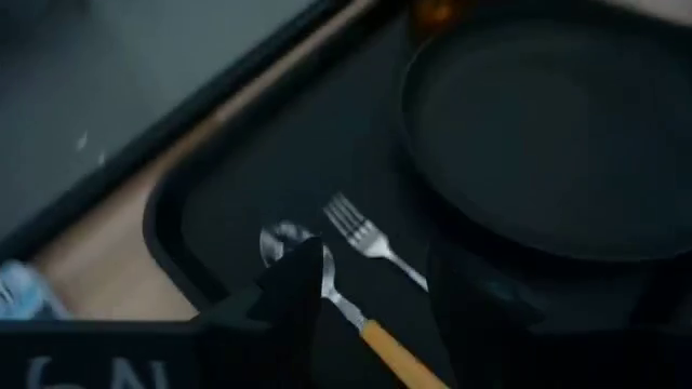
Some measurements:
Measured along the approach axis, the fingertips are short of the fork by 14.3cm.
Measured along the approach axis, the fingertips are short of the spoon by 14.4cm.
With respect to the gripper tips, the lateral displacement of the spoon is 5.9cm left.
